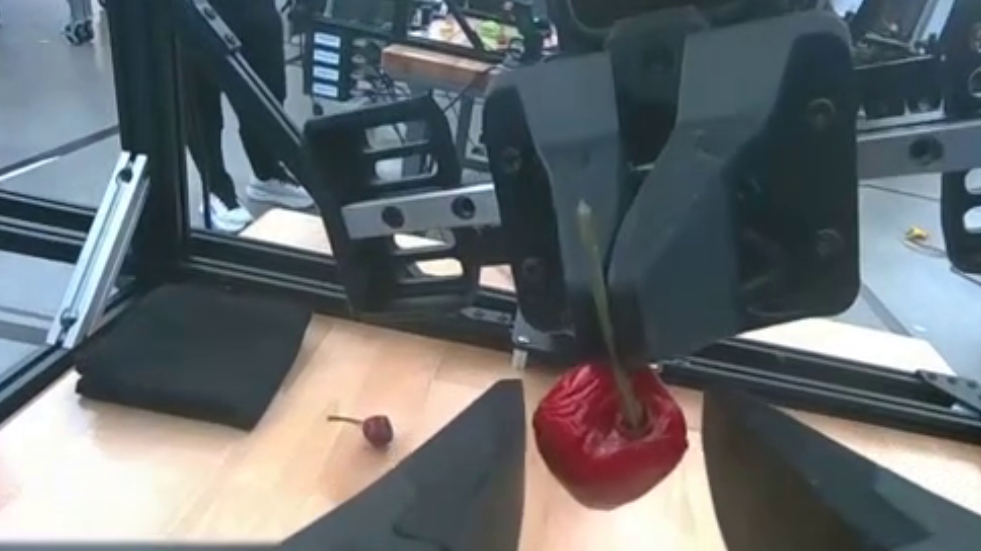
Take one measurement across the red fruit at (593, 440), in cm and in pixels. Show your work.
True span ≈ 2.2 cm
Edges: (551, 471), (665, 391)
Apparent span = sqrt((665 - 551)^2 + (471 - 391)^2) = 139 px
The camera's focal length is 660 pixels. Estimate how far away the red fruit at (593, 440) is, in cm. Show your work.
Depth = focal length * true span / apparent span = 660 * 2.2 / 139 = 10.4 cm
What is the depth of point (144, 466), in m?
0.38
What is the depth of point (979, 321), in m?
3.04
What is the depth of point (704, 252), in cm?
10.2
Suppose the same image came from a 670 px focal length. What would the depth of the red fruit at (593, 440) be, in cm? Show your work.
Depth = focal length * true span / apparent span = 670 * 2.2 / 139 = 10.6 cm
